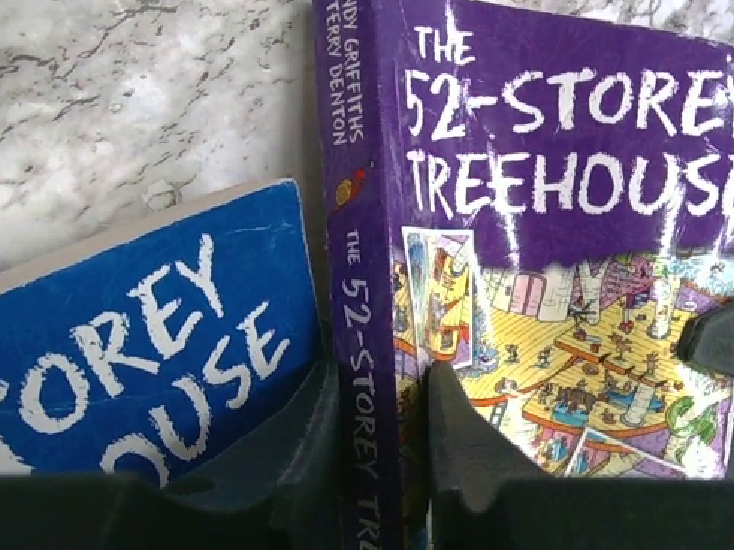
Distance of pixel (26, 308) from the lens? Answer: 9.4 cm
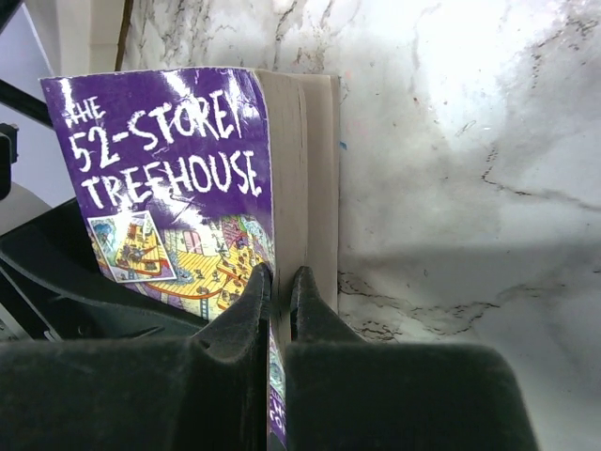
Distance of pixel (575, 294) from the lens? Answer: 9.3 cm
